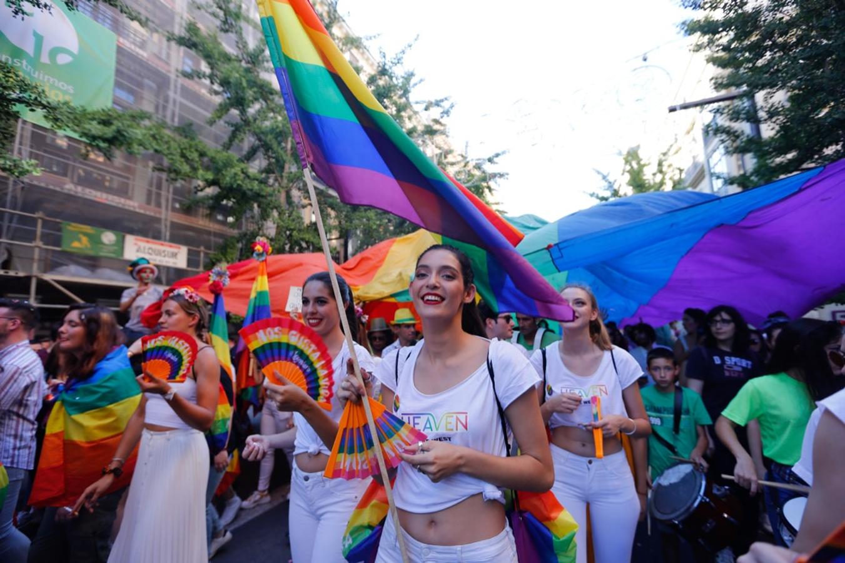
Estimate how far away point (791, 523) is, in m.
2.008
